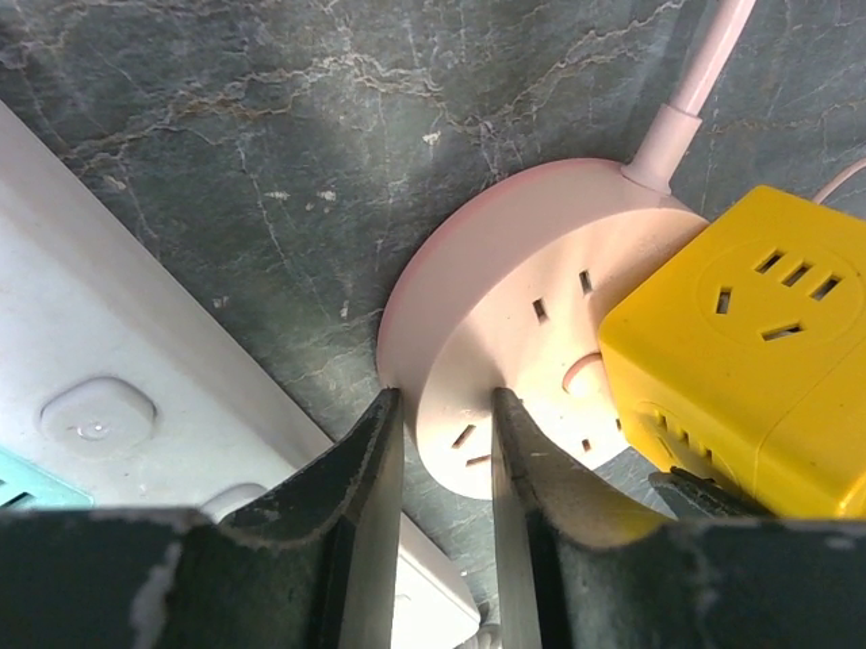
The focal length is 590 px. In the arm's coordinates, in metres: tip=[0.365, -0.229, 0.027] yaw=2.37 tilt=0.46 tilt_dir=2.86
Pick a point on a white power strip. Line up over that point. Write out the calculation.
White power strip: at (48, 345)
Spot straight below the gripper: (446, 399)
Error right in the picture ≈ -0.071 m
Error up in the picture ≈ 0.050 m
Picture right, in the arm's axes = (cos(yaw), sin(yaw)) = (cos(2.37), sin(2.37)) = (-0.717, 0.697)
Picture up, in the arm's axes = (-sin(yaw), cos(yaw)) = (-0.697, -0.717)
Move = error right × picture right + error up × picture up = -0.071 × (-0.717, 0.697) + 0.050 × (-0.697, -0.717) = (0.016, -0.085) m
Goal = tip + move = (0.365, -0.229) + (0.016, -0.085) = (0.381, -0.314) m
Length of the move = √(0.016² + (-0.085)²) = 0.086 m
Lined up before the move (within 0.02 m)? 0.086 ≥ 0.02, so no
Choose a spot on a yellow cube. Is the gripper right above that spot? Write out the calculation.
Yellow cube: at (808, 348)
Spot straight below the gripper: (446, 399)
Error right in the picture ≈ 0.057 m
Error up in the picture ≈ 0.033 m
Picture right, in the arm's axes = (cos(yaw), sin(yaw)) = (cos(2.37), sin(2.37)) = (-0.717, 0.697)
Picture up, in the arm's axes = (-sin(yaw), cos(yaw)) = (-0.697, -0.717)
Move = error right × picture right + error up × picture up = 0.057 × (-0.717, 0.697) + 0.033 × (-0.697, -0.717) = (-0.064, 0.016) m
Goal = tip + move = (0.365, -0.229) + (-0.064, 0.016) = (0.301, -0.213) m
Length of the move = √((-0.064)² + 0.016²) = 0.066 m
Lined up (within 0.02 m)? 0.066 ≥ 0.02, so no
